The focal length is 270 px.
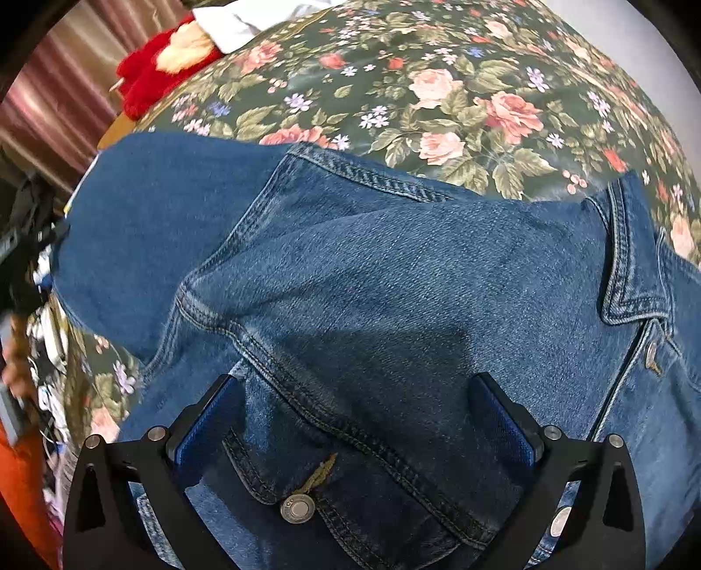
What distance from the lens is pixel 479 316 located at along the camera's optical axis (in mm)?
106

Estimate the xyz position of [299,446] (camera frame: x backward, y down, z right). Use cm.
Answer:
(-10.2, 6.5, -2.3)

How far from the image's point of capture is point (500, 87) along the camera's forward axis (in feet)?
0.469

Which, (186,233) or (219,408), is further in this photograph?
(186,233)

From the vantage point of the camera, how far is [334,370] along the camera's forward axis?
0.112m

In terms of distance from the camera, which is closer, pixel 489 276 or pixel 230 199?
pixel 489 276

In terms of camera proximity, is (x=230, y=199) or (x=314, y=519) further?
(x=230, y=199)

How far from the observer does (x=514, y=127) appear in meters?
0.139

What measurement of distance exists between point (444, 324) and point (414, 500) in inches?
3.05

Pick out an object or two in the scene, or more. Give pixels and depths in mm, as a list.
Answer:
- chest pocket button (297,509): 85 mm
- floral bedspread (438,88): 164 mm
- blue denim jacket (394,281): 115 mm

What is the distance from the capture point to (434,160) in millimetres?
161

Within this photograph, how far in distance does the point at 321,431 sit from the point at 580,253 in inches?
5.98

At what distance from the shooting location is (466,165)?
0.152 m

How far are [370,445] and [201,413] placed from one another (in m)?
0.068

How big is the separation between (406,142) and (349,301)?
0.132 metres

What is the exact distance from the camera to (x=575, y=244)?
10.0cm

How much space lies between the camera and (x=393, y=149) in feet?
0.566

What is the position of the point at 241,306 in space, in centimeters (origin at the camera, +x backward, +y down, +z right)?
(-12.5, 0.5, -5.5)
